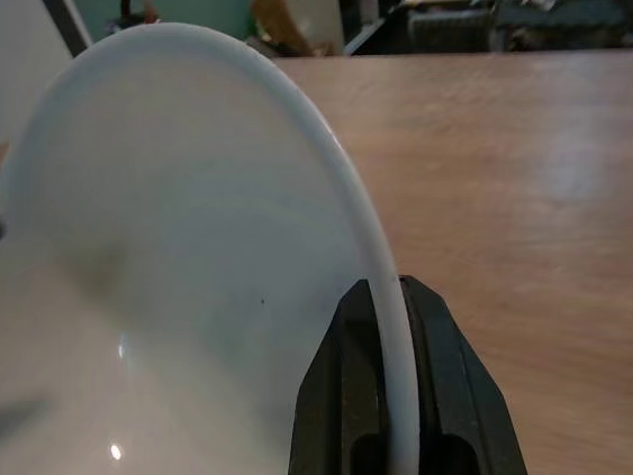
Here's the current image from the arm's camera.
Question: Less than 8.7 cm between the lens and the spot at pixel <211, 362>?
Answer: no

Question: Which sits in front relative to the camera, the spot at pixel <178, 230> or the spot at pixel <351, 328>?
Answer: spot at pixel <351, 328>

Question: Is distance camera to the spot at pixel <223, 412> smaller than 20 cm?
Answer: yes

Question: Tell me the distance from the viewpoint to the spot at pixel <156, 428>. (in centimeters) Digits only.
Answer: 13.6

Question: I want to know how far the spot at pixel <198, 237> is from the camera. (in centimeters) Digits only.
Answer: 13.1

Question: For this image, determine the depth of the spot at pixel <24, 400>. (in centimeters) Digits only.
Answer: 14.0

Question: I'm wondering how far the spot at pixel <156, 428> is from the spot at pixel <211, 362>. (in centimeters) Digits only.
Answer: 2.5

